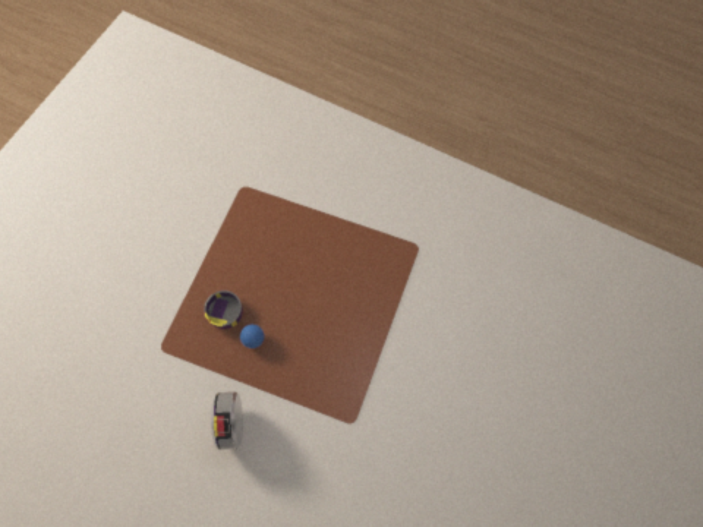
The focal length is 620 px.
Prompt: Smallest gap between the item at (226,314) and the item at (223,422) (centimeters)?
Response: ~11.6 cm.

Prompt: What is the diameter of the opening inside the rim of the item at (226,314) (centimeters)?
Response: ~5.7 cm.

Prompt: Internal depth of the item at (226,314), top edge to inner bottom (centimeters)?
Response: ~1.9 cm.

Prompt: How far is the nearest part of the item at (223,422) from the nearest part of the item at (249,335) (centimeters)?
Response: ~7.9 cm.

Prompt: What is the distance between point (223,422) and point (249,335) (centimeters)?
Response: ~15.1 cm.

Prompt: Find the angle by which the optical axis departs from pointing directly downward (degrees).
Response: ~22°.

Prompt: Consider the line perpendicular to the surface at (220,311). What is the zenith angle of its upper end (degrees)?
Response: ~0°.

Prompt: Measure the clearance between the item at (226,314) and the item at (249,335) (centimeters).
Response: ~2.0 cm.

